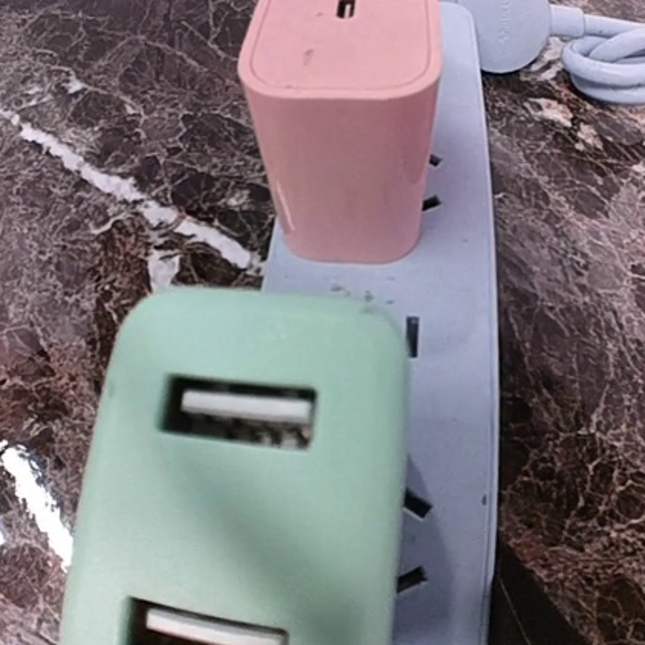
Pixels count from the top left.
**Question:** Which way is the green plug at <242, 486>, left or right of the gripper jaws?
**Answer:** left

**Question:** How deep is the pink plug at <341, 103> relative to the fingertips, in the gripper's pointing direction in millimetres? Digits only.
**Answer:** 6

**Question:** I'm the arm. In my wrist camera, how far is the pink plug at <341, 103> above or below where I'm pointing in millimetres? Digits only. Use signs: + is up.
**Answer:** 81

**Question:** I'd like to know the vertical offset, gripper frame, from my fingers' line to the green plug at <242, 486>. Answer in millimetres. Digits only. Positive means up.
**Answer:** 48

